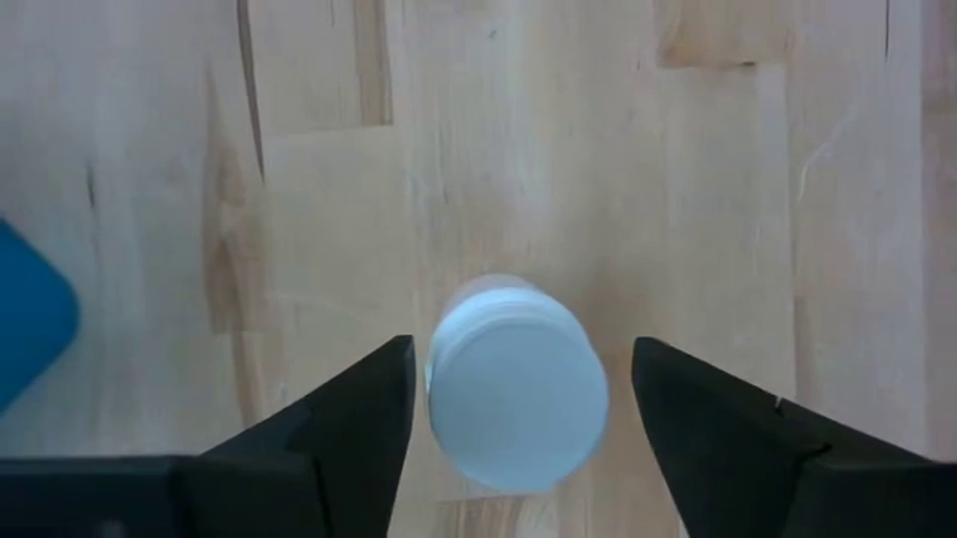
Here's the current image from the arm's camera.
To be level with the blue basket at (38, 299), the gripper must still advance 3.5 centimeters.
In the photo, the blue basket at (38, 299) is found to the left of the gripper.
